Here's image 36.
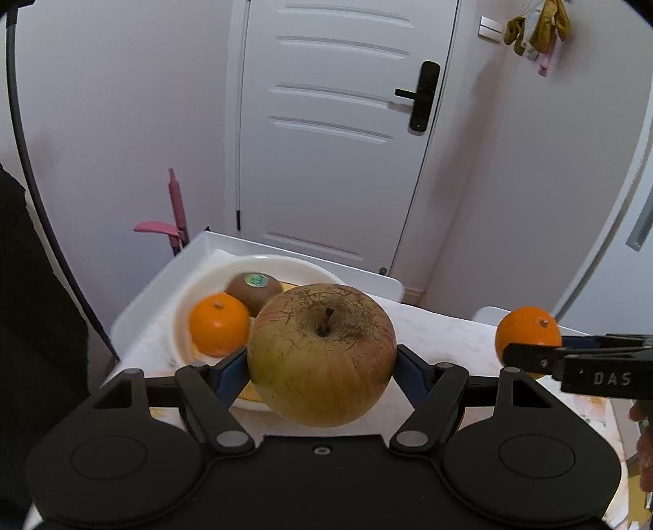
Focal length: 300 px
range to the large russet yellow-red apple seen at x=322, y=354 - 11 centimeters.
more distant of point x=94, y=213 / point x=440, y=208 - Point x=440, y=208.
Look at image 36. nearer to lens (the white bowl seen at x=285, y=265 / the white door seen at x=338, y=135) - The white bowl.
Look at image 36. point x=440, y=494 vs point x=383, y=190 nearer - Point x=440, y=494.
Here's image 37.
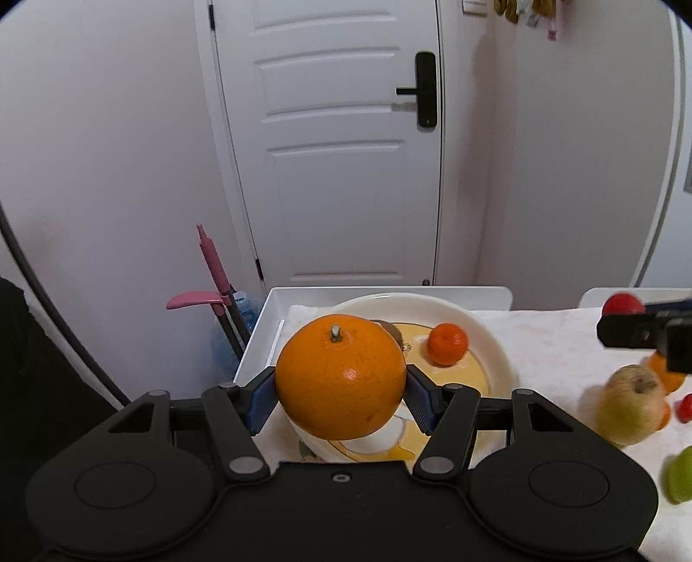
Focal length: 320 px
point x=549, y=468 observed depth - 5 centimeters.
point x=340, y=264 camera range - 134 centimeters.
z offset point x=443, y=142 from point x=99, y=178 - 46 centimeters.
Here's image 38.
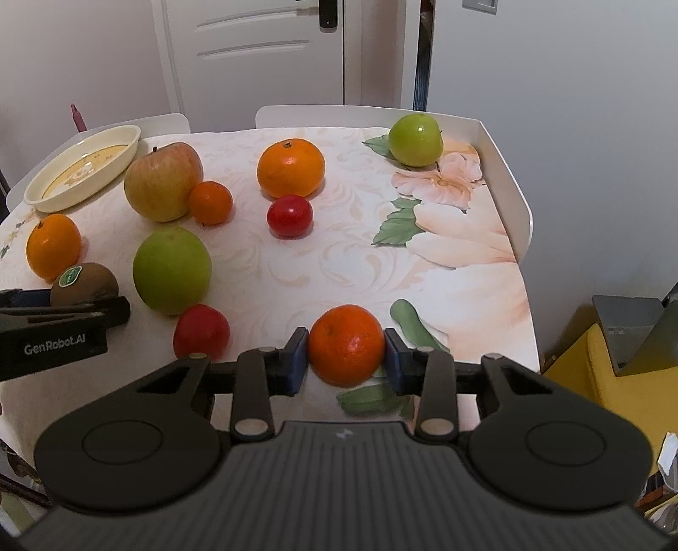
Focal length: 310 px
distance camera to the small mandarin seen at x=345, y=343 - 12 centimeters.
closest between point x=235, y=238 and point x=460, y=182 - Point x=235, y=238.
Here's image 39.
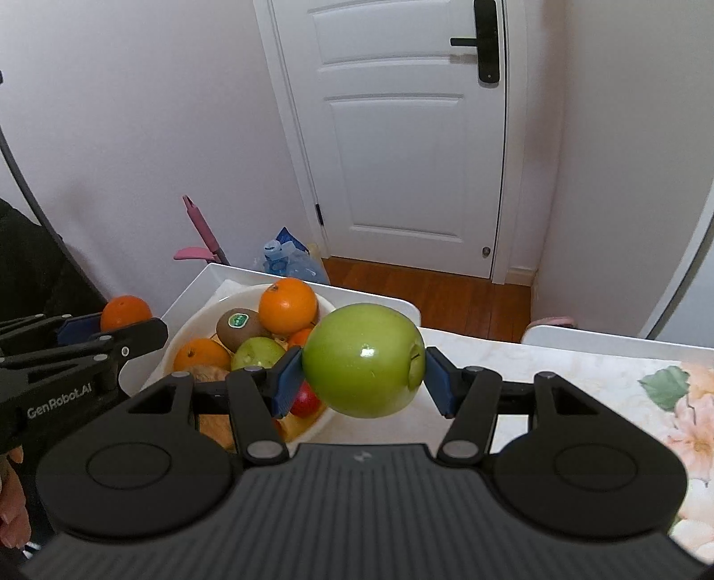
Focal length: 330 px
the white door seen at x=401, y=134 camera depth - 106 centimeters.
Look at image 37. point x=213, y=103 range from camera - 93 centimeters.
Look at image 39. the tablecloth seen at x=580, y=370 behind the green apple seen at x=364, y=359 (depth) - 14 centimeters.
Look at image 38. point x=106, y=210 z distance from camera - 26 centimeters.
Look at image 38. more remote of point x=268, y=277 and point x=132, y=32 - Point x=132, y=32.
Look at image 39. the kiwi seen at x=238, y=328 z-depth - 30 centimeters.
